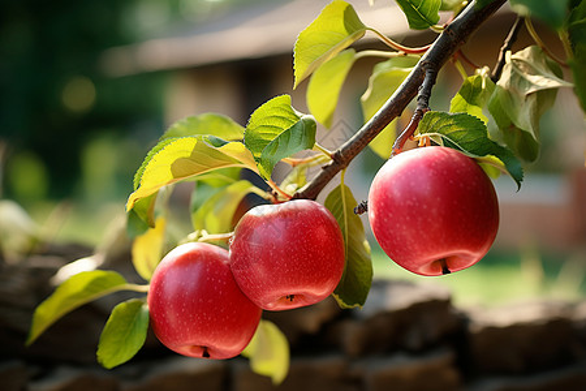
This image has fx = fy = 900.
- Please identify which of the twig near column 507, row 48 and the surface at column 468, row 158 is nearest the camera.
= surface at column 468, row 158
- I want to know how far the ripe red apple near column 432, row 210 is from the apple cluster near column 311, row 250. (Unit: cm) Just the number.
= 7.0
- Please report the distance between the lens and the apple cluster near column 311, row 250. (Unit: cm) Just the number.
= 48.4
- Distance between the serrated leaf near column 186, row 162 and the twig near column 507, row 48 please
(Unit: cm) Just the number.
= 21.0
